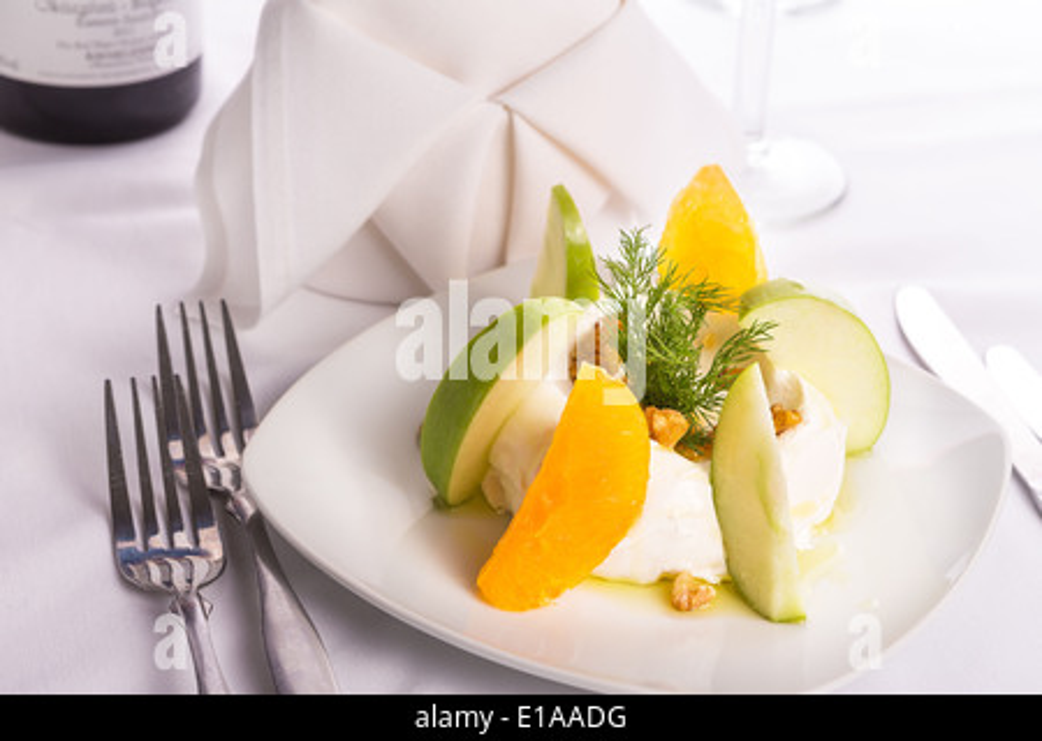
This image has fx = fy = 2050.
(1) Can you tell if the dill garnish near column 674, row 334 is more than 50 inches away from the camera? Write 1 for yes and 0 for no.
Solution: 0
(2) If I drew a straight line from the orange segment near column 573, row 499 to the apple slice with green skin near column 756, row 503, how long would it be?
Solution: 1.9 inches.
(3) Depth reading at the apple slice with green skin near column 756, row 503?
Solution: 20.0 inches.
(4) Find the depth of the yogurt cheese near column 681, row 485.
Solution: 20.4 inches.
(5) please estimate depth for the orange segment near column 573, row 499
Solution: 19.5 inches.
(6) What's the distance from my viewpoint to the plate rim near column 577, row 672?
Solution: 18.9 inches.
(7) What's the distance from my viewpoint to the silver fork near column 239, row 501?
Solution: 21.6 inches.
